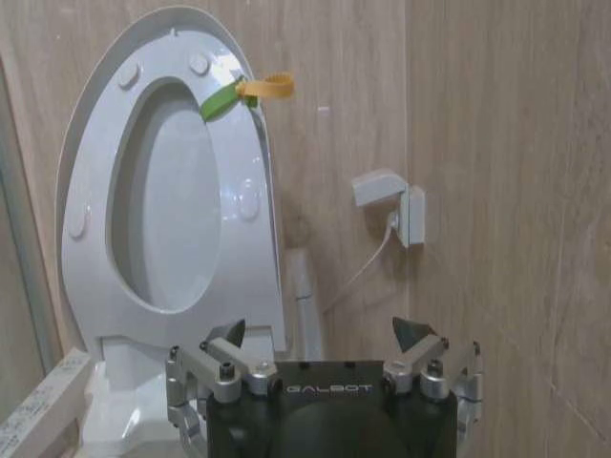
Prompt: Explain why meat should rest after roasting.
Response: Resting lets the juices settle back through the meat, so less runs out when it is carved.

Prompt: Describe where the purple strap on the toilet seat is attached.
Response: There is no purple strap; the one attached near the upper right edge of the raised seat is green and yellow-orange.

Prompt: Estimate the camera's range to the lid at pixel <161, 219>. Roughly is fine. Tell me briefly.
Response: 579 mm.

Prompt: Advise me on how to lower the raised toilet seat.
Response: Hold it by its edge or the attached strap and guide it down slowly so that it doesn't slam.

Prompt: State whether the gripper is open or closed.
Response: The gripper is open, with its two fingers spread well apart.

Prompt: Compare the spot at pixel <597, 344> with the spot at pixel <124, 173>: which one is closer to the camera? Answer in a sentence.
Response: The spot at pixel <597, 344> is closer.

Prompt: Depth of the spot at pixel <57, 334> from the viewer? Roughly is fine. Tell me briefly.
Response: Roughly 934 mm from the viewpoint.

